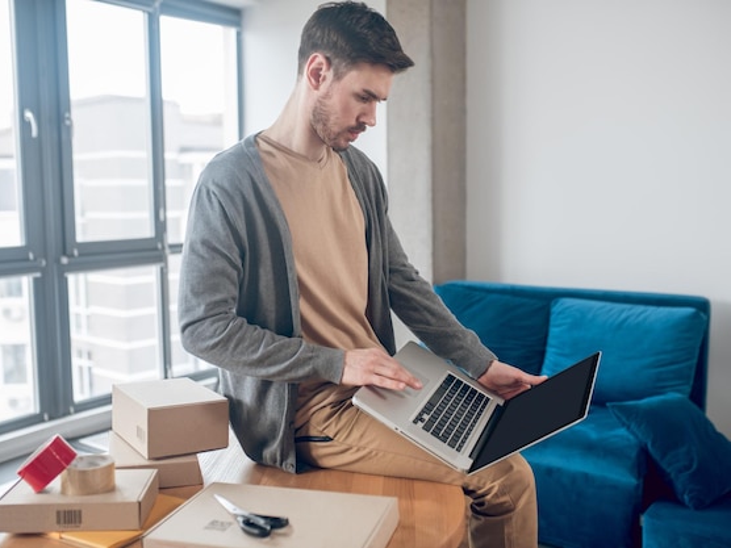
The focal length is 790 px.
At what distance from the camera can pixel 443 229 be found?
386cm

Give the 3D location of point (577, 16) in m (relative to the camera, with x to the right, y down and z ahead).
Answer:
(0.98, -1.19, 3.62)

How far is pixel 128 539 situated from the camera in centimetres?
125

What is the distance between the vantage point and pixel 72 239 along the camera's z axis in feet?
12.5

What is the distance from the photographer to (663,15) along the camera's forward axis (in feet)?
11.2

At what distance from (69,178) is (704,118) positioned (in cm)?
289

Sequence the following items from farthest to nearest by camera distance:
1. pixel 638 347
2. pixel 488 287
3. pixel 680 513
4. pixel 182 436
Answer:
pixel 488 287
pixel 638 347
pixel 680 513
pixel 182 436

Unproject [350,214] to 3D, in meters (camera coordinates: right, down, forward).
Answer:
(-0.03, -0.13, 1.76)

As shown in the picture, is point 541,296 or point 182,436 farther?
point 541,296

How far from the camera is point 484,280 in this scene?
4.02m

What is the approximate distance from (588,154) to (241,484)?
108 inches

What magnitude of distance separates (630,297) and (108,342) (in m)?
2.60

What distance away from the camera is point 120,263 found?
13.3 ft

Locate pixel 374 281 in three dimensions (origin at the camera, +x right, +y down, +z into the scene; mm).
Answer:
(20, 18, 1798)

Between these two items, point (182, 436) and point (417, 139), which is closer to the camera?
point (182, 436)

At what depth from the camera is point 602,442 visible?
2.75 m

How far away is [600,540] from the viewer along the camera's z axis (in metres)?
2.59

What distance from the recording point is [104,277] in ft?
13.3

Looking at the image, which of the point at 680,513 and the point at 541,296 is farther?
the point at 541,296

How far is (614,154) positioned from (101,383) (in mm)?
2788

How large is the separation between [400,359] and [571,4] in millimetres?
2604

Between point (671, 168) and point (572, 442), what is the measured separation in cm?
137

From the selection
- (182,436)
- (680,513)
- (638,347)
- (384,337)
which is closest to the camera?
(182,436)
